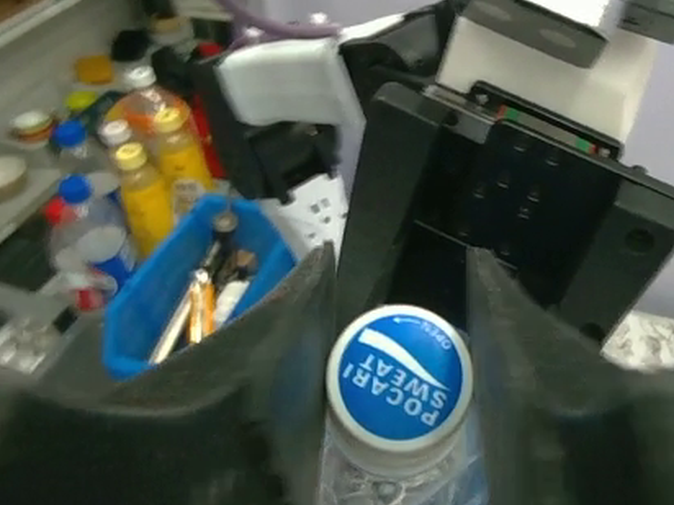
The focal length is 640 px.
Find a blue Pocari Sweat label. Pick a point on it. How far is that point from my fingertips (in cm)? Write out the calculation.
Where the fingertips would meet: at (408, 262), depth ≈ 14.9 cm
Blue Pocari Sweat label: at (401, 373), depth ≈ 12.3 cm
Ahead = object depth − fingertip depth = 12.3 − 14.9 = -2.6 cm
Right of the fingertips ≈ 0.0 cm
Down from the fingertips ≈ 1.8 cm
Total distance = √(ahead² + right² + down²) = √((-2.6)² + 0.0² + 1.8²) = 3.2 cm
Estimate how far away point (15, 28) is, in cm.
186.2
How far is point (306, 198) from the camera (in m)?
0.54
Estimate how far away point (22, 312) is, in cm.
82.2
